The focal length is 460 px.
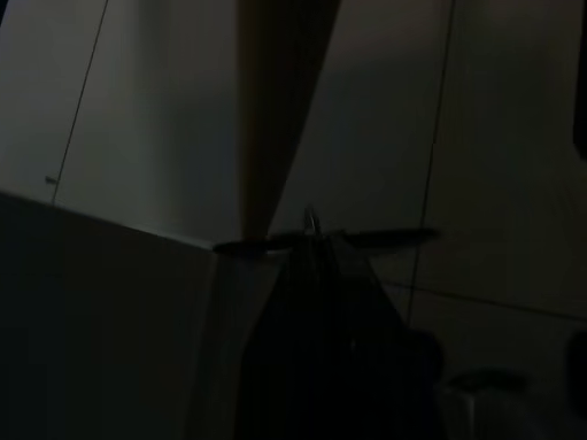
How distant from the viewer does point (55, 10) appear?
2.695 feet

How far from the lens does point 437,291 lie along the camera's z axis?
678mm

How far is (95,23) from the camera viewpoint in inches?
31.88

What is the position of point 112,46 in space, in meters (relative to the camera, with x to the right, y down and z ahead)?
(-0.325, -0.310, 0.803)

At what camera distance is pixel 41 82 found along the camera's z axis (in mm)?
815

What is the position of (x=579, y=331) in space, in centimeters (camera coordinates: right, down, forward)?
(39.7, 15.5, 65.1)

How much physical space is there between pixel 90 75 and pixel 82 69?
1.9cm

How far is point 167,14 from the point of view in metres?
0.80

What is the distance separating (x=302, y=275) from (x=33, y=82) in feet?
2.98

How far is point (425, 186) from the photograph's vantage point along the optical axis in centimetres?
70.1

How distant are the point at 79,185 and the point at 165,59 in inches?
10.46

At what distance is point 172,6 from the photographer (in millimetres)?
799

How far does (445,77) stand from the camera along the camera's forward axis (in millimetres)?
723

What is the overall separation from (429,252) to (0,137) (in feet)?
2.51

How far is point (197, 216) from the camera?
29.64 inches

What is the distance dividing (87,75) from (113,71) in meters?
0.05

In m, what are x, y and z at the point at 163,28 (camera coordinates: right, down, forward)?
(-0.230, -0.340, 0.797)

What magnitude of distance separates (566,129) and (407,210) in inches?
10.80
